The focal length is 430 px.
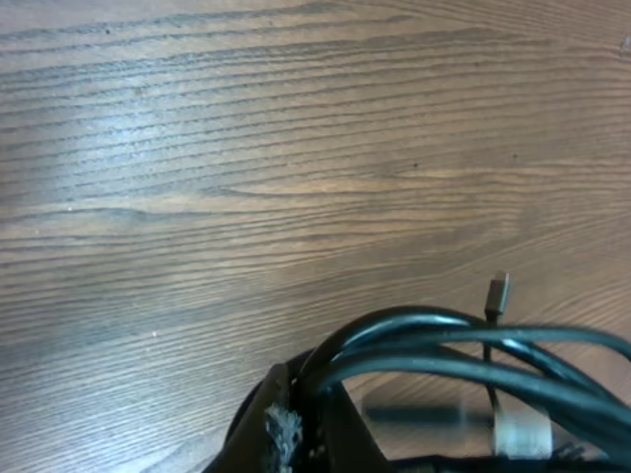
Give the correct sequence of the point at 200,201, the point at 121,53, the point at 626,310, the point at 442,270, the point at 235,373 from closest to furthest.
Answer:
the point at 121,53 → the point at 200,201 → the point at 235,373 → the point at 442,270 → the point at 626,310

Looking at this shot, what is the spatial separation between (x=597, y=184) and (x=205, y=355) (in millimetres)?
491

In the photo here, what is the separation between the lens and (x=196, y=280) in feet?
0.884

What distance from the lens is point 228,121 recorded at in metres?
0.266

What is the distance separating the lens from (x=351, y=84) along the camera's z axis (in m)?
0.310

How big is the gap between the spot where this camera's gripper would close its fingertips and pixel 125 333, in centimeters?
19.3

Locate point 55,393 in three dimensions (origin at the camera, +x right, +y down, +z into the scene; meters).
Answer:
(-0.146, 0.088, 0.235)

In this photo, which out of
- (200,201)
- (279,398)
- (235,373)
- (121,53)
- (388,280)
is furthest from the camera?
(388,280)

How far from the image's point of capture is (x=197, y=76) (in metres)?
0.253

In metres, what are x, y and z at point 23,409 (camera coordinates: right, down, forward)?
(-0.160, 0.094, 0.228)

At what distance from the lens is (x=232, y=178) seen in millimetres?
272

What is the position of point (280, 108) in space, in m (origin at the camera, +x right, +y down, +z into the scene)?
(-0.023, -0.085, 0.284)

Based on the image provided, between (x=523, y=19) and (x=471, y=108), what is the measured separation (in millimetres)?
110

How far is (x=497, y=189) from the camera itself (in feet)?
1.358

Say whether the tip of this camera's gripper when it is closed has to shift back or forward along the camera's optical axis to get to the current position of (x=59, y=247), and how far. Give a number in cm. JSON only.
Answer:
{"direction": "forward", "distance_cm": 13.2}

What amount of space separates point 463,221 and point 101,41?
1.033ft

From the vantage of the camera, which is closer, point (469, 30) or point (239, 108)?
point (239, 108)

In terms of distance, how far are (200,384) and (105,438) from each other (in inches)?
2.44

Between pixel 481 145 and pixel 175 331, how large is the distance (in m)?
0.307

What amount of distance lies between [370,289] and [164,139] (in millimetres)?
192

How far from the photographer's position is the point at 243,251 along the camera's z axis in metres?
0.284

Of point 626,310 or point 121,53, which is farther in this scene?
point 626,310

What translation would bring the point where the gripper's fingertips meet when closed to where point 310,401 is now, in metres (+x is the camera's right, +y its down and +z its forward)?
(0.002, -0.004, -0.018)

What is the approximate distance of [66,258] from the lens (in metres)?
0.229

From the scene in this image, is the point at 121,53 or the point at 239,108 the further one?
the point at 239,108

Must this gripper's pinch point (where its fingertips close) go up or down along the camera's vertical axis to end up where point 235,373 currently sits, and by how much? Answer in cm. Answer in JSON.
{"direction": "down", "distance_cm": 6.1}

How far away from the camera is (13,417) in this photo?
0.226 metres
